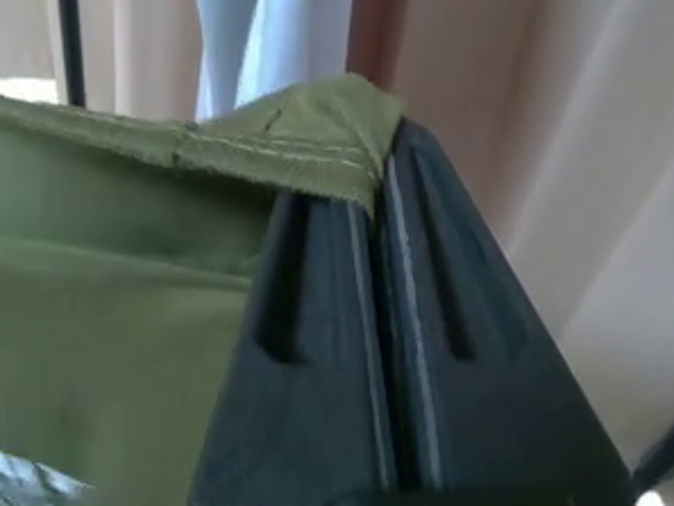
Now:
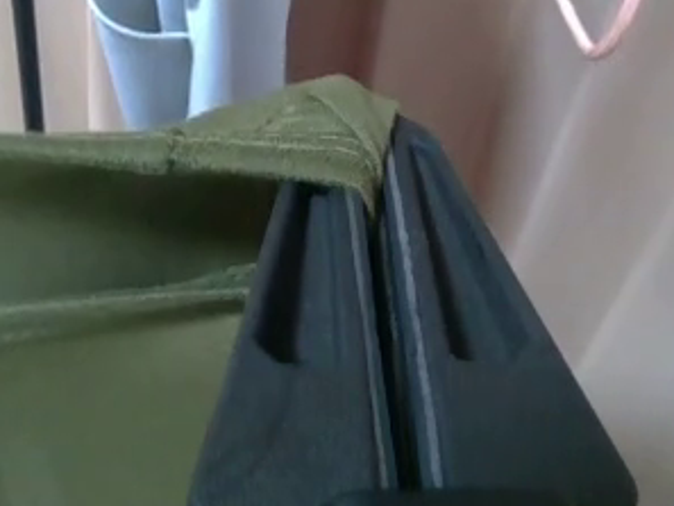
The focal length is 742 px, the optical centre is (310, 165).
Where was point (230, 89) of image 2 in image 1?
out of view
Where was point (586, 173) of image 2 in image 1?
[624, 74]
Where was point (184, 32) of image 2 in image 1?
out of view
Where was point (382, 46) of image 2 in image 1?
out of view
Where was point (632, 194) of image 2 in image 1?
[669, 94]
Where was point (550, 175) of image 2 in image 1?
[587, 77]
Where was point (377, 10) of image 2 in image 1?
out of view
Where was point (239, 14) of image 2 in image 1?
out of view
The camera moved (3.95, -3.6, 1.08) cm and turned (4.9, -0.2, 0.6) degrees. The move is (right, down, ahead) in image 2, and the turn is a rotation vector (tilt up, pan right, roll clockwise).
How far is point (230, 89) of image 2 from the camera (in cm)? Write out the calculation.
Same point in image 1: out of view, so can't triangulate
Depth by eye ≈ 37.8 cm
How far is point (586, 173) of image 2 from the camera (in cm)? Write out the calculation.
Same point in image 1: (624, 74)
Lens distortion: small
Without the rotation = (624, 74) rotated by (-4.9, 0.2, -0.6) degrees = (624, 135)
Shift in x = 624 - 586 = 38 px
Pixels from centre = 624 - 310 = 314 px
Depth = (focal length × move right - pixels from centre × move ahead) / shift = (742 × 3.95 - 314 × 1.08) / 38 = (2930.9 - 339.12) / 38 = 2591.78 / 38 = 68.2 cm
